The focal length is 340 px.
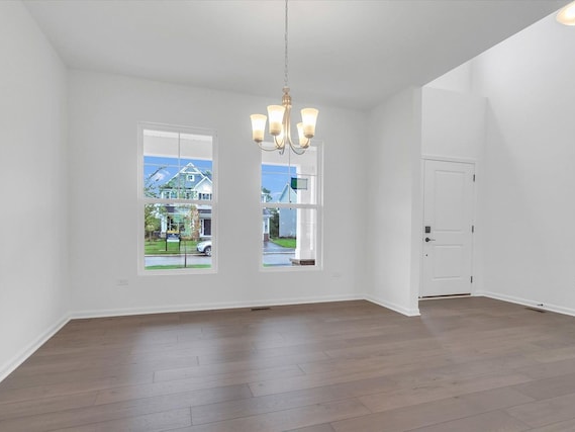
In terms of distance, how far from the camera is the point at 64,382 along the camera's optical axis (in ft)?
7.66

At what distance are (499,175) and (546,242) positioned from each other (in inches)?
46.7

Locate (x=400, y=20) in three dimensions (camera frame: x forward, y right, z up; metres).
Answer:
(2.75, 0.94, 1.62)

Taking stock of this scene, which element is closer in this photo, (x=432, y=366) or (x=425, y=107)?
(x=432, y=366)

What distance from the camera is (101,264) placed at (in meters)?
3.92

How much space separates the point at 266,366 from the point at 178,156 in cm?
280

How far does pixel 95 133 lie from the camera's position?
3.89 metres

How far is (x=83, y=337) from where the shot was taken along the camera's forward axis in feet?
10.6

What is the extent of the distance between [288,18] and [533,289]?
463 cm

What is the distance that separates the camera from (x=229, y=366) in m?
2.58

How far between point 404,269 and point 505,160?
248 cm

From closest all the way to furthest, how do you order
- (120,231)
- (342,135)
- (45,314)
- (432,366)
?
(432,366) < (45,314) < (120,231) < (342,135)

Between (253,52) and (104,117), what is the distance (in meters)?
1.92

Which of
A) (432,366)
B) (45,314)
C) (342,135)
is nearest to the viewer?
(432,366)

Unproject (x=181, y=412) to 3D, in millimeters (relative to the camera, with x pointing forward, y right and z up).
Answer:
(1953, -609, -1130)

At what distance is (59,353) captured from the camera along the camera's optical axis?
286cm

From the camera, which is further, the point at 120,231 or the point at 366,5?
the point at 120,231

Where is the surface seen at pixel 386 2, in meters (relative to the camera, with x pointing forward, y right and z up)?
(2.54, 0.76, 1.63)

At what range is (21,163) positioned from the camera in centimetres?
270

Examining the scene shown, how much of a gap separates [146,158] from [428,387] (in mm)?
3782

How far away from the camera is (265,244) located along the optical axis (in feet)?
15.0

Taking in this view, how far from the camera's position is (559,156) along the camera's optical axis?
423cm

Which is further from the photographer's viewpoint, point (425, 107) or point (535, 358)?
point (425, 107)
